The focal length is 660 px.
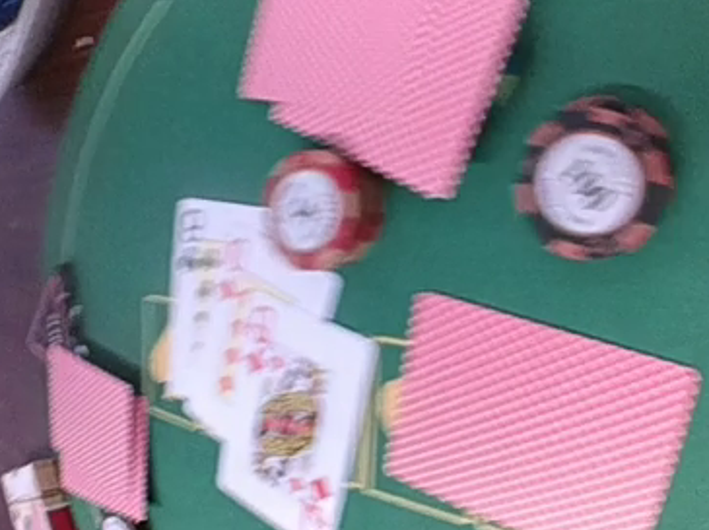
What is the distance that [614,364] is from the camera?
6.52 inches

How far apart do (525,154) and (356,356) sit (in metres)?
0.088

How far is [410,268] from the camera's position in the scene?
0.208 m

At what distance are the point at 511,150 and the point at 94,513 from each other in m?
0.318

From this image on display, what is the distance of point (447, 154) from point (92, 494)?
27.7 cm

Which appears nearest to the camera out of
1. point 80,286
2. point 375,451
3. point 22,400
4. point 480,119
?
point 480,119

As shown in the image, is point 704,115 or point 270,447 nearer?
point 704,115

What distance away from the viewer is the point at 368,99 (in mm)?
207

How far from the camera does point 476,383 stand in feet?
0.633

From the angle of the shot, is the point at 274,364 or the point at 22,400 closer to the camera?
the point at 274,364

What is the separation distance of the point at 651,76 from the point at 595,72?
0.016 metres

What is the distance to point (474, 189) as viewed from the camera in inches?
7.60

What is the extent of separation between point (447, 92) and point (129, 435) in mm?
227

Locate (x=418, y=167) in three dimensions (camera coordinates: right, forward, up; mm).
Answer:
(19, 191, 28)

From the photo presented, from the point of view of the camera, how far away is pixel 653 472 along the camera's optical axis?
0.158 meters

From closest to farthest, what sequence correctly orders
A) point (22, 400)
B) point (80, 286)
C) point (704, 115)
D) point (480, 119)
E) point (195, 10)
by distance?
point (704, 115), point (480, 119), point (195, 10), point (80, 286), point (22, 400)

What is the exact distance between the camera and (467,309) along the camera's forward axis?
7.67 inches

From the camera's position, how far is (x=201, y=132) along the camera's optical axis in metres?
0.278

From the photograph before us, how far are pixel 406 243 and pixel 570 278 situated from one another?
5.6cm

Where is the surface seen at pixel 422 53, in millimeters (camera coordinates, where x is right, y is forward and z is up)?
(20, 191, 64)

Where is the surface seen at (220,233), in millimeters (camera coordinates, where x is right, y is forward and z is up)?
(-55, 268, 13)

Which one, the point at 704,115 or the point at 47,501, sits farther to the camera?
the point at 47,501

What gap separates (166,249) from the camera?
0.295 m
